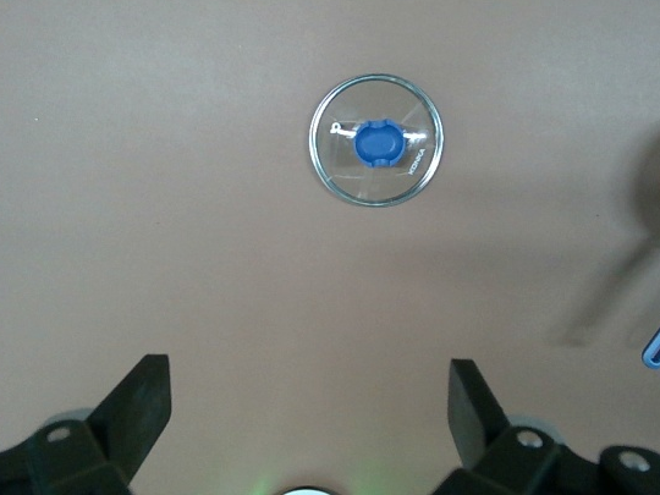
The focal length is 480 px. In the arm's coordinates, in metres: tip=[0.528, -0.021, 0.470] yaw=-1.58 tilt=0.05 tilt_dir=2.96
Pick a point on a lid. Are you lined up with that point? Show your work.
Lid: at (375, 133)
Where the gripper would land: (335, 204)
Gap right in the picture ≈ 0.051 m
Gap up in the picture ≈ 0.091 m
Picture right, in the arm's axes = (cos(yaw), sin(yaw)) = (cos(-1.58), sin(-1.58)) = (-0.009, -1.000)
Picture up, in the arm's axes = (-sin(yaw), cos(yaw)) = (1.000, -0.009)
Move = gap right × picture right + gap up × picture up = 0.051 × (-0.009, -1.000) + 0.091 × (1.000, -0.009) = (0.091, -0.052) m
Goal = tip + move = (0.528, -0.021) + (0.091, -0.052) = (0.619, -0.073) m
Length of the move = √(0.091² + (-0.052)²) = 0.105 m
Lined up (within 0.02 m)? 0.105 ≥ 0.02, so no
